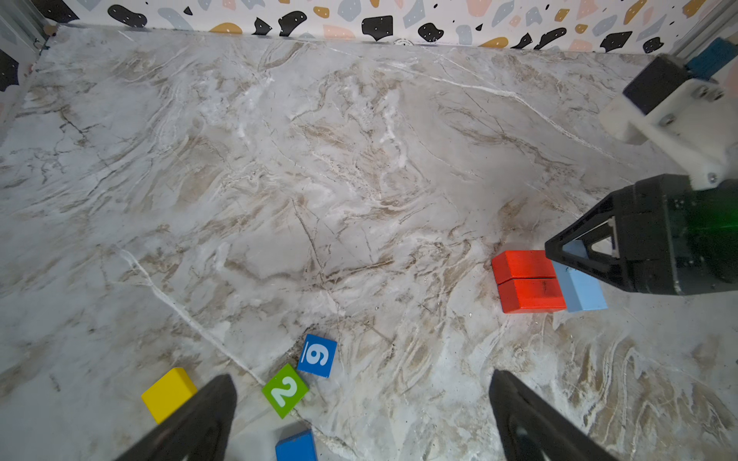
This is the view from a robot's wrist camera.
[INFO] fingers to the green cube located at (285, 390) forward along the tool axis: 9 cm
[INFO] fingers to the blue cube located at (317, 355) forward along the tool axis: 11 cm
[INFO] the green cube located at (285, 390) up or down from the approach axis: down
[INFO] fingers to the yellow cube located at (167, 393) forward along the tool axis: 8 cm
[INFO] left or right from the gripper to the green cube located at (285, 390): left
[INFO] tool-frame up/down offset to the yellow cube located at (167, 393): down by 11 cm
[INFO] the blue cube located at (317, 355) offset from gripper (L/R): left by 4 cm
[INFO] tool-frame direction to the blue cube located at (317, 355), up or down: down
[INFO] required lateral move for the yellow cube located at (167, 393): left
